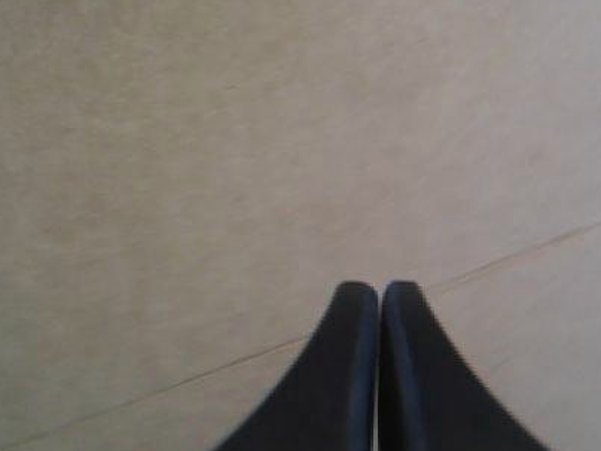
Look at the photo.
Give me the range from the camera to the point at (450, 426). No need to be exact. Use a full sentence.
The distance between the camera and the point at (450, 426) comes out to 8 cm.
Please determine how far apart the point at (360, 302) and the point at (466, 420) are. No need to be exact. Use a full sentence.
Going straight from the point at (360, 302) to the point at (466, 420) covers 3 cm.
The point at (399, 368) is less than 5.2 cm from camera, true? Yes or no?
no
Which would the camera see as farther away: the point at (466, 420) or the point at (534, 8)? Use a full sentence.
Comparing the point at (534, 8) and the point at (466, 420), the more distant object is the point at (534, 8).
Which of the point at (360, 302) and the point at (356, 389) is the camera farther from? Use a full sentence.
Measured from the camera, the farther of the point at (360, 302) and the point at (356, 389) is the point at (360, 302).
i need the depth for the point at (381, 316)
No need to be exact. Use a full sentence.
The point at (381, 316) is at a depth of 11 cm.
